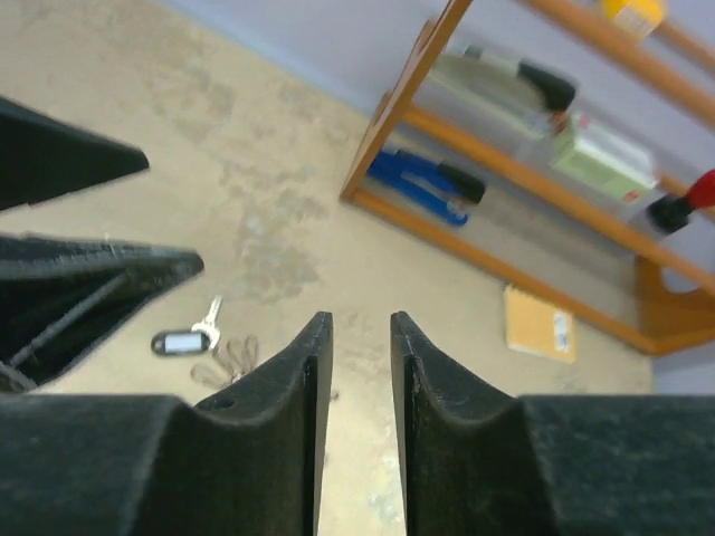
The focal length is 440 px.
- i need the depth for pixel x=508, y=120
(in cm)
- Pixel x=508, y=120 lies at roughly 45.3 centimetres from the camera.
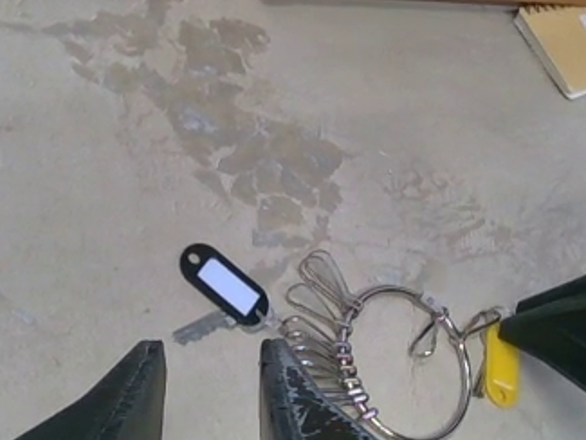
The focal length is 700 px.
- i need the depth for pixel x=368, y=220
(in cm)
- Pixel x=368, y=220 lies at roughly 39.8 centimetres from the camera.
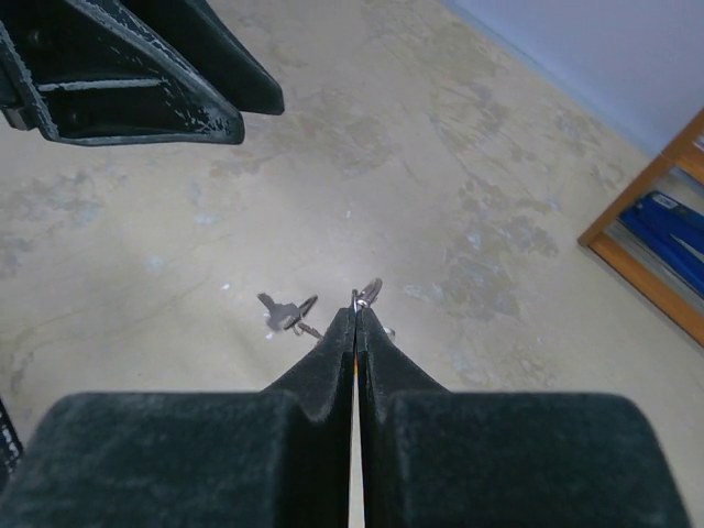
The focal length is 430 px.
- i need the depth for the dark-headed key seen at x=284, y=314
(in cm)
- The dark-headed key seen at x=284, y=314 lies at roughly 43.4 centimetres from the camera.
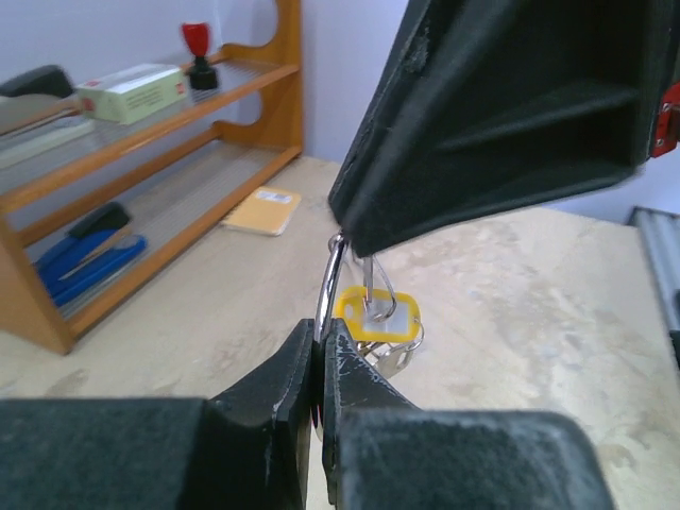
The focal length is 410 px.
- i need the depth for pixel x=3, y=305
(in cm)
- Pixel x=3, y=305 lies at roughly 36.7 centimetres from the camera.
